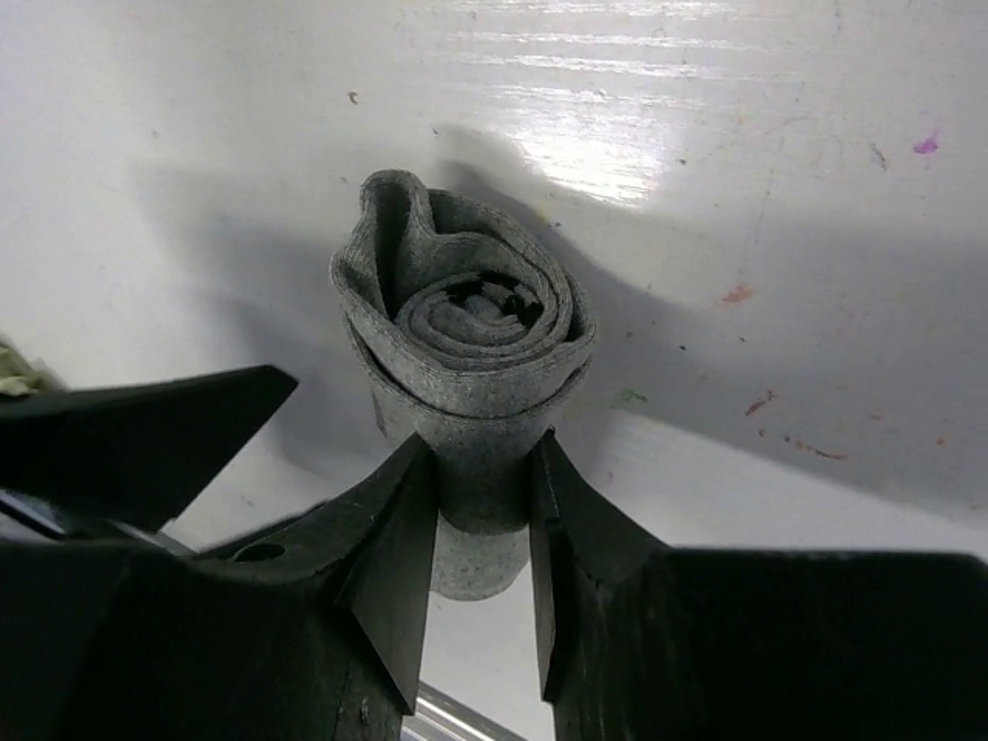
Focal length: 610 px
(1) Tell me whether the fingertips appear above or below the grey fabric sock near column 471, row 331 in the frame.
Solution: The fingertips appear below the grey fabric sock near column 471, row 331 in the frame.
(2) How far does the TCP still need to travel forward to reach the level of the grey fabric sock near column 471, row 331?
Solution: Moving straight along its axis, the tool tip reaches the level of the grey fabric sock near column 471, row 331 after 1.1 centimetres.
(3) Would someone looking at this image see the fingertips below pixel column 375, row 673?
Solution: No.
